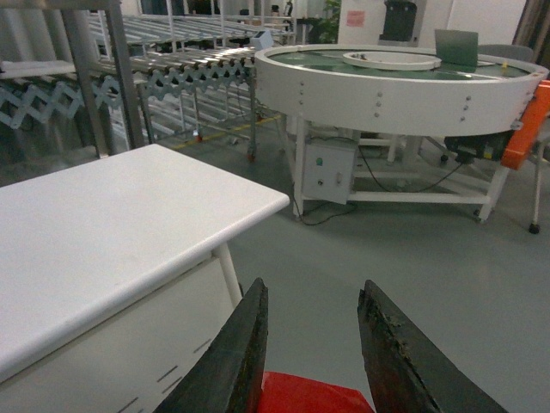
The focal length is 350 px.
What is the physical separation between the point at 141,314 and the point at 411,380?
2.157 feet

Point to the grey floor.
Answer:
(447,257)

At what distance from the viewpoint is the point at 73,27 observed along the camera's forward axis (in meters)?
1.33

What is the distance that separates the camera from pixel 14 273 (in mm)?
503

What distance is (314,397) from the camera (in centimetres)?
8.9

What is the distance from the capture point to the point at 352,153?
174.0cm

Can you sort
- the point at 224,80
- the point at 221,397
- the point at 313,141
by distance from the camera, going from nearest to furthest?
1. the point at 221,397
2. the point at 313,141
3. the point at 224,80

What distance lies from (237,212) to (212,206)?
55mm

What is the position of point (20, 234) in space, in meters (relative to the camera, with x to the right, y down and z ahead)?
(-0.440, 0.032, 0.589)

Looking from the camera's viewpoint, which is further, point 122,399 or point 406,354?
point 122,399

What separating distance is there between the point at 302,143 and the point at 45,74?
1.30 m

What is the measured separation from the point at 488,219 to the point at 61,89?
2.43 metres

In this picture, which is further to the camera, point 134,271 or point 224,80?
point 224,80

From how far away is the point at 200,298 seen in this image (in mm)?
750

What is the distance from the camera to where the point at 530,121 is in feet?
5.42

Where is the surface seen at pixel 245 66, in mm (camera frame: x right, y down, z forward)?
(-234, -1054, 2429)

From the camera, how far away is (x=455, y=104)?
4.870 ft

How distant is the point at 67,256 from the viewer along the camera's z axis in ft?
1.75
